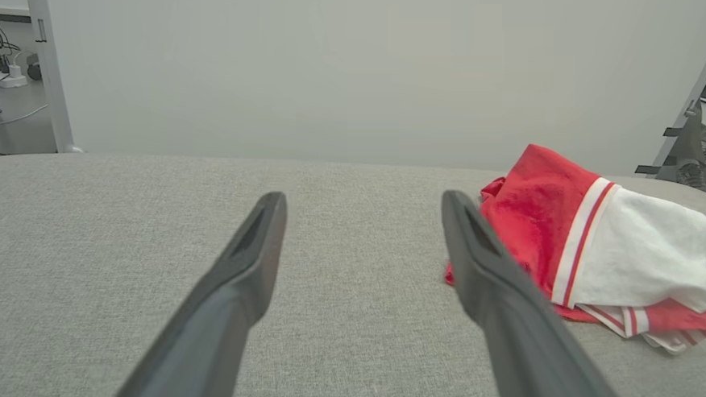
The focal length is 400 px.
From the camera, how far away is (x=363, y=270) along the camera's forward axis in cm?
31.7

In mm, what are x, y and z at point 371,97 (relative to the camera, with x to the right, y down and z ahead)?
(34, -183, 702)

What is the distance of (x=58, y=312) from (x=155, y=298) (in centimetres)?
5.8

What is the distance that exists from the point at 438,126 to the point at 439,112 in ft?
0.097

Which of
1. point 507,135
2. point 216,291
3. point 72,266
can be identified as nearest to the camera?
point 216,291

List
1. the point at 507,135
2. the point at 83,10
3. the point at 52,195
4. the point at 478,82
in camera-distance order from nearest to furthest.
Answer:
the point at 52,195, the point at 83,10, the point at 478,82, the point at 507,135

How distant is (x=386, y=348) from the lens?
0.261 metres

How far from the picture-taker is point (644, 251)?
11.42 inches

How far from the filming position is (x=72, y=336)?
235 mm

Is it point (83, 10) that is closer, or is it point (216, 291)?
point (216, 291)

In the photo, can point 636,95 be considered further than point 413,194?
Yes

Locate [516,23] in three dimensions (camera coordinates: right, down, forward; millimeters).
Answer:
(282, -303, 663)

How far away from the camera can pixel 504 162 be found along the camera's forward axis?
0.806 m

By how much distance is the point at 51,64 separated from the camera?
0.603m

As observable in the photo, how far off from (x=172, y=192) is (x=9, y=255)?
0.134m

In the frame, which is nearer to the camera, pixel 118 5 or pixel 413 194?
pixel 413 194

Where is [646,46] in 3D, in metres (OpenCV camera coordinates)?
(0.553, -0.287, 0.718)

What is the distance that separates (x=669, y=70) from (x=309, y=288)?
33.86 inches

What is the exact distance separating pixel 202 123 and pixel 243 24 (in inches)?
7.42

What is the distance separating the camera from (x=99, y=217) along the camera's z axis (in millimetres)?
332

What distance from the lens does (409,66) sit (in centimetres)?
67.9

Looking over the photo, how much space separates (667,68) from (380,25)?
58.4 cm

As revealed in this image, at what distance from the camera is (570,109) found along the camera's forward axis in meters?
0.770
